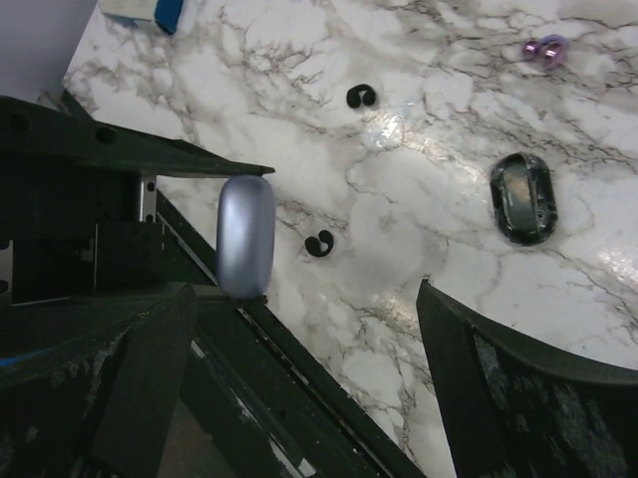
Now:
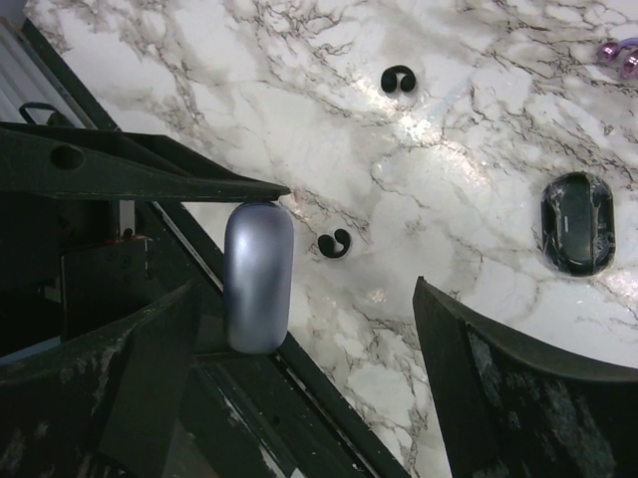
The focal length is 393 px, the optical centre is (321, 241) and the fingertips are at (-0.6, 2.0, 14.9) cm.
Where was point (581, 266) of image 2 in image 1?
[530, 235]
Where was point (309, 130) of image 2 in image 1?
[292, 149]
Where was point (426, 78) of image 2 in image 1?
[384, 92]
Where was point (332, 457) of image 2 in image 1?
[334, 444]
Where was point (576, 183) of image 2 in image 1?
[515, 162]
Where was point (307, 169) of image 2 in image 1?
[293, 183]
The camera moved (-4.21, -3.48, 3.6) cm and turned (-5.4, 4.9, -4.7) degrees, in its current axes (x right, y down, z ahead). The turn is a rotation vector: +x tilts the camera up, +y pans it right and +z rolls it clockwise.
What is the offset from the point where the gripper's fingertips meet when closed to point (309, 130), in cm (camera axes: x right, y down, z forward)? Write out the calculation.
Match in image 1: (292, 149)
Lens distortion: small
Without the rotation = (292, 149) rotated by (5.4, -4.9, 4.7) degrees = (266, 104)
Parallax in x = 266 − 309 = -43 px
Pixels from centre = 266 − 321 = -55 px
Depth = (focal length × move right − pixels from centre × move ahead) ÷ parallax = (393 × (-4.21) − (-55) × 3.6) ÷ (-43) = (-1654.53 − (-198)) ÷ (-43) = -1456.53 ÷ (-43) = 33.9 cm
Right of the camera = (x − centre x) × depth ÷ focal length = (309 − 321) × 33.9 ÷ 393 = -1.0 cm
Down from the camera = (y − centre y) × depth ÷ focal length = (130 − 241) × 33.9 ÷ 393 = -9.6 cm
Offset = (right, down, depth) − fingertips = (-1.0, -9.6, 33.9) − (-0.6, 2.0, 14.9) = (-0.4, -11.6, 19.0) cm
Would closing now pinch that exact spot? no
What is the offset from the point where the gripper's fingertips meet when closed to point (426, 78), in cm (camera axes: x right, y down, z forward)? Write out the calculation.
Match in image 1: (384, 92)
Lens distortion: small
Without the rotation = (384, 92) rotated by (5.4, -4.9, 4.7) degrees = (366, 55)
Parallax in x = 366 − 426 = -60 px
Pixels from centre = 366 − 321 = 45 px
Depth = (focal length × move right − pixels from centre × move ahead) ÷ parallax = (393 × (-4.21) − 45 × 3.6) ÷ (-60) = (-1654.53 − 162) ÷ (-60) = -1816.53 ÷ (-60) = 30.3 cm
Right of the camera ≈ 8.1 cm
Down from the camera ≈ -12.7 cm
Offset = (right, down, depth) − fingertips = (8.1, -12.7, 30.3) − (-0.6, 2.0, 14.9) = (8.7, -14.7, 15.4) cm
Would closing now pinch that exact spot? no
